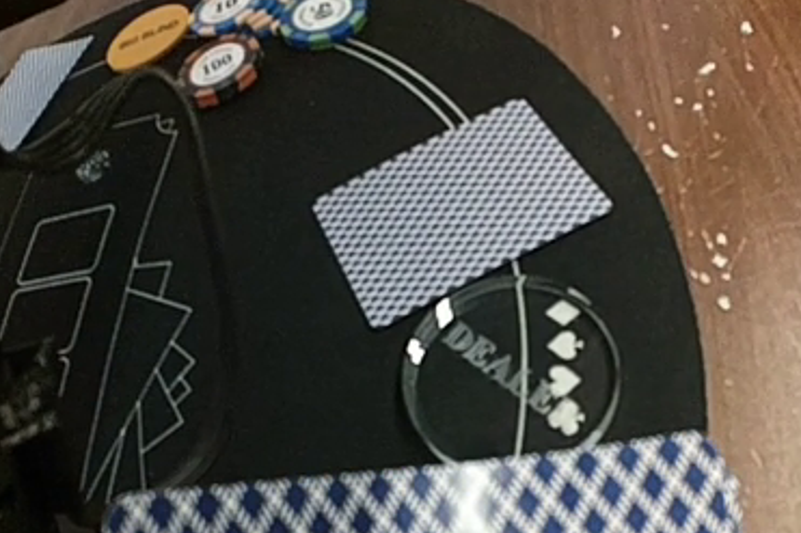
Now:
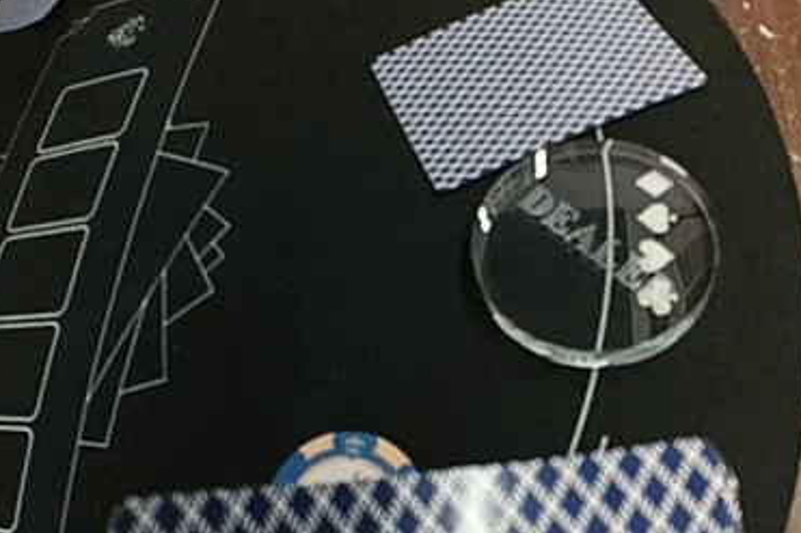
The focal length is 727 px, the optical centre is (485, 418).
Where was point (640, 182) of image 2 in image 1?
[550, 312]
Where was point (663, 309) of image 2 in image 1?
[571, 429]
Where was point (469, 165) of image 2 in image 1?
[400, 302]
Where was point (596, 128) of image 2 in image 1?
[512, 261]
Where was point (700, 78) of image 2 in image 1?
[606, 206]
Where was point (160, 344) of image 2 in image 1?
[139, 470]
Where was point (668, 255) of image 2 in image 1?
[575, 379]
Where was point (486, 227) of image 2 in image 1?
[416, 361]
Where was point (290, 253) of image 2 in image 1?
[248, 387]
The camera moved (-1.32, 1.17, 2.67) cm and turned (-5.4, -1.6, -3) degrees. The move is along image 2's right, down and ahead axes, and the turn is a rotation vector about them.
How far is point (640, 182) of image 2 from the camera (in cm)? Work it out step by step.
Same point in image 1: (550, 312)
Lens distortion: too large to triangulate
Depth ≈ 17.5 cm
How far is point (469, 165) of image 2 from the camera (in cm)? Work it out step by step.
Same point in image 1: (400, 302)
Lens distortion: too large to triangulate
Depth ≈ 19.0 cm
